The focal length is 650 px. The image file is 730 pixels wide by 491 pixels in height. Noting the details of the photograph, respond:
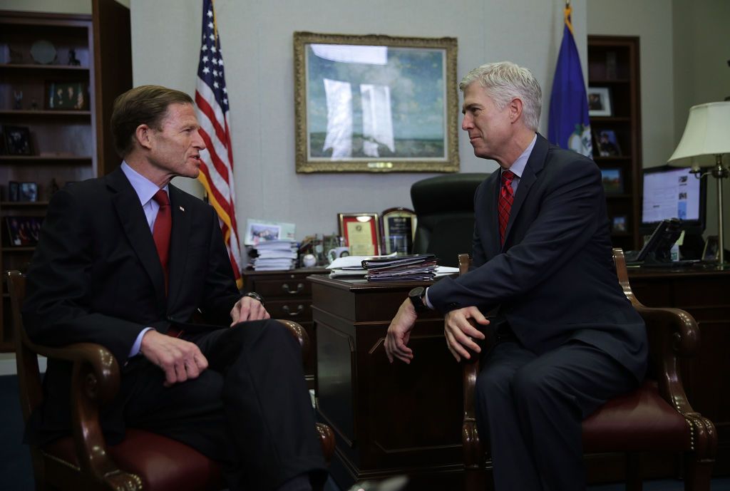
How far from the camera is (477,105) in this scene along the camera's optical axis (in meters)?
2.07

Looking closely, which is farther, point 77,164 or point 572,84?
point 77,164

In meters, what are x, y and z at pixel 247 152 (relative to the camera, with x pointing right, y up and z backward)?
(-0.82, 0.65, -4.57)

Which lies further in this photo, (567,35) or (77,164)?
(77,164)

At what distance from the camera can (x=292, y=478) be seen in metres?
1.39

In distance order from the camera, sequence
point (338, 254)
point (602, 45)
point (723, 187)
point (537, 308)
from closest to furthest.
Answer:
point (537, 308), point (338, 254), point (723, 187), point (602, 45)

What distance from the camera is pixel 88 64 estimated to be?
6.03m

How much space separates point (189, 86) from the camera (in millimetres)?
4500

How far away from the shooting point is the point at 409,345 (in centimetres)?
229

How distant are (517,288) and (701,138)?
183 centimetres

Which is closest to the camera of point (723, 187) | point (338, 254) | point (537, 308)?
point (537, 308)

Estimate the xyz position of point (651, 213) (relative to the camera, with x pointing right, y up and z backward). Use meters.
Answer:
(1.67, 0.19, -3.82)

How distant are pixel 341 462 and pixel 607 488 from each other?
3.37 feet

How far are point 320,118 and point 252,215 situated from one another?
0.84 m

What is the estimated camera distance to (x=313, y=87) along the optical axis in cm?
461

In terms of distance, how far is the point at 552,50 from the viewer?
4.97 metres

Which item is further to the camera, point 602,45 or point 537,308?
point 602,45

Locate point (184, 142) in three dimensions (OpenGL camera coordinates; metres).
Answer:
(-0.53, 0.30, -1.93)

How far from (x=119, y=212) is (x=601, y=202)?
4.47ft

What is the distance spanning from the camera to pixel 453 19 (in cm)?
485

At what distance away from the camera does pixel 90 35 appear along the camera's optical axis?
5922 millimetres

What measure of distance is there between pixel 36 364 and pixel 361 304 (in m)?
1.02

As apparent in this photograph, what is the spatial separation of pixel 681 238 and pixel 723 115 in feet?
2.57
